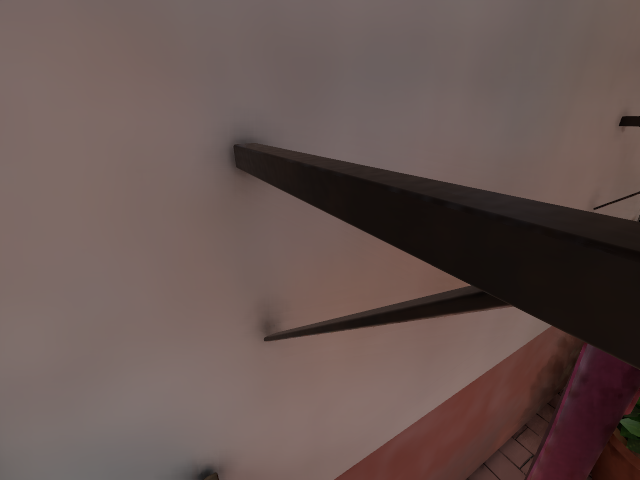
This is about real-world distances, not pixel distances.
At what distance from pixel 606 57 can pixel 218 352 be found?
89.3 centimetres

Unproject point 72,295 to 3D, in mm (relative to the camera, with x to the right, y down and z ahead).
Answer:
(-219, 49, 255)

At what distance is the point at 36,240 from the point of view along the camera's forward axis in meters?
0.230

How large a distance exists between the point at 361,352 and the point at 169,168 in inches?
16.12

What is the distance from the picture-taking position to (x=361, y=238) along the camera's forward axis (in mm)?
408

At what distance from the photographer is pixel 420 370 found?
63.0 cm

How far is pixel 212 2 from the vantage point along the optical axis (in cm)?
23.5

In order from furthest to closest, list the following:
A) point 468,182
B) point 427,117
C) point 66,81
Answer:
point 468,182 > point 427,117 > point 66,81

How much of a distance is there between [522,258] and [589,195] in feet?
3.250

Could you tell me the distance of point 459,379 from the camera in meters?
0.755

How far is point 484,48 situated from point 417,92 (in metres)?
0.135

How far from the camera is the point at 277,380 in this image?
0.419 metres

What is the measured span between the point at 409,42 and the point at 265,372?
460 millimetres

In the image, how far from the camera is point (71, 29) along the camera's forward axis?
0.201m

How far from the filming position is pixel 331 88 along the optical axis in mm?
311

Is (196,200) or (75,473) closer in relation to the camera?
(196,200)

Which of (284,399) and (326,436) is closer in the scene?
(284,399)

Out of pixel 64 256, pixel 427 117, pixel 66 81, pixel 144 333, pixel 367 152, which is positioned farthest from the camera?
pixel 427 117

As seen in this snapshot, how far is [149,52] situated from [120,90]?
38 millimetres

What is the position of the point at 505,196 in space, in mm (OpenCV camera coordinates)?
(57, -13, 89)

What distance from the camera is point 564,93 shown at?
547 millimetres

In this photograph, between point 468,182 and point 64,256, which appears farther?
point 468,182

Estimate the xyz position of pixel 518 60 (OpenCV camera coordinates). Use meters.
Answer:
(0.309, -0.280, 0.449)
